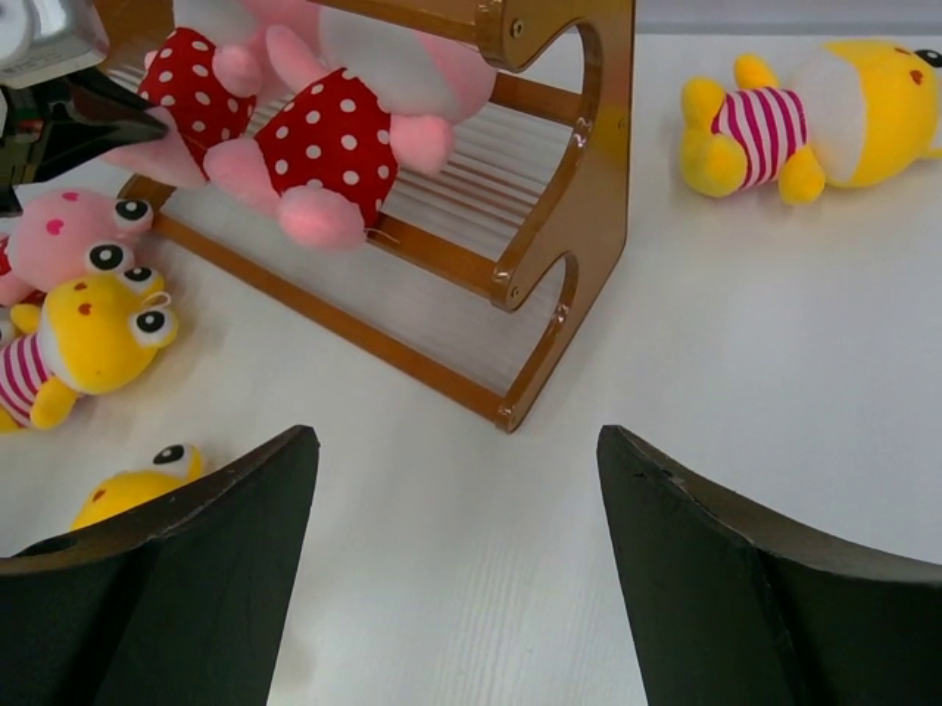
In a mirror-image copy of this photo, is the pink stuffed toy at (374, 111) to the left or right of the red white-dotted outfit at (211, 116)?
Left.
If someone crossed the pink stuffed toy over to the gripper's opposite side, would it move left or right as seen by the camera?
Right.
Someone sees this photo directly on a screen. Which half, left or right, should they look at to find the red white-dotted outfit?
Left.
